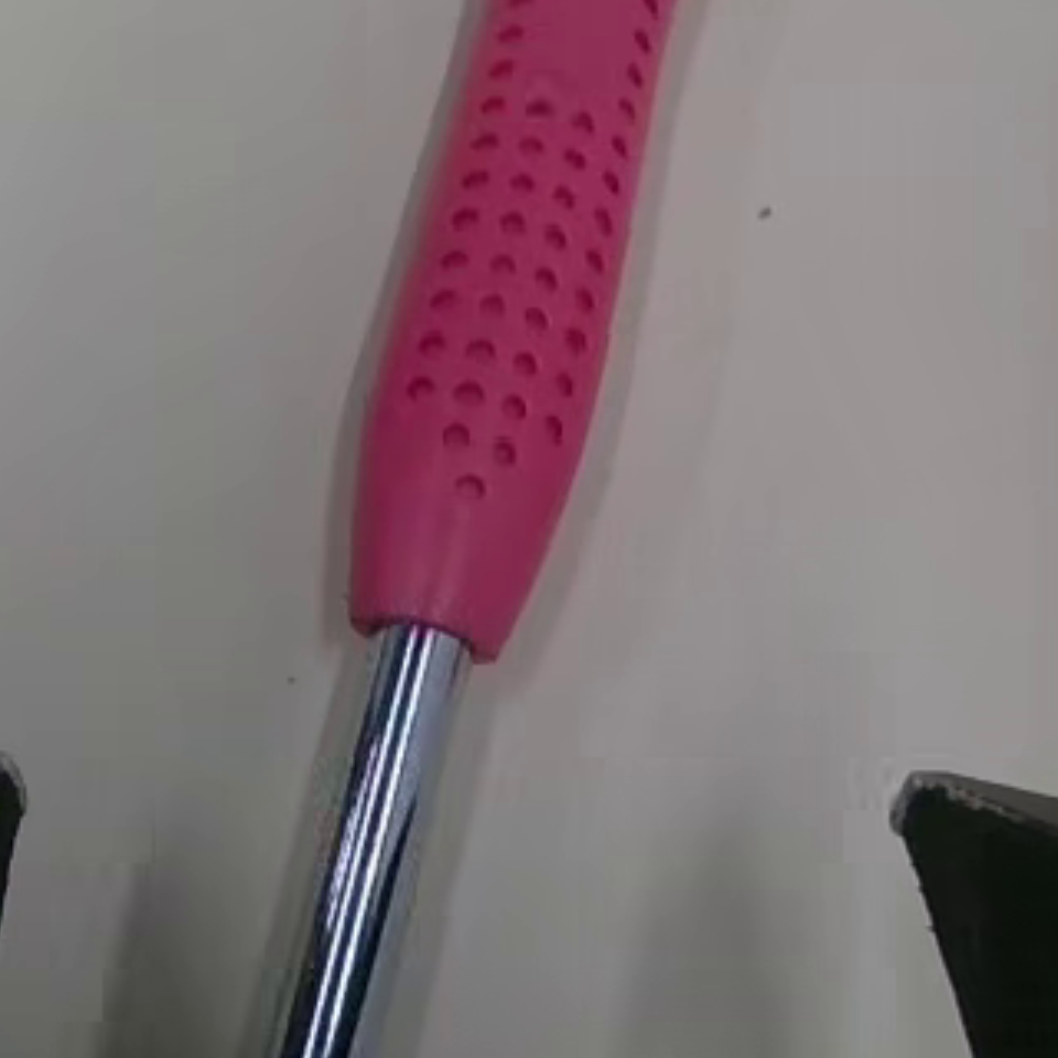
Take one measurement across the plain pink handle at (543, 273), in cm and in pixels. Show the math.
Real span ≈ 2.1 cm
Edges: (417, 241), (615, 291)
Span in the image = √((615 - 417)² + (291 - 241)²) = 204 px
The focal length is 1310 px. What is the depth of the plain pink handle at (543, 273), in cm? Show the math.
Depth = focal length · real span / span in the image = 1310 · 2.1 / 204 = 13.5 cm
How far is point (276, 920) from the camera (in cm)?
12.3
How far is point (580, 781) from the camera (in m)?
0.12
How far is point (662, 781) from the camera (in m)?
0.13
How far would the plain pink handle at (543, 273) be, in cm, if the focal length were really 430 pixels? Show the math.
Depth = focal length · real span / span in the image = 430 · 2.1 / 204 = 4.4 cm
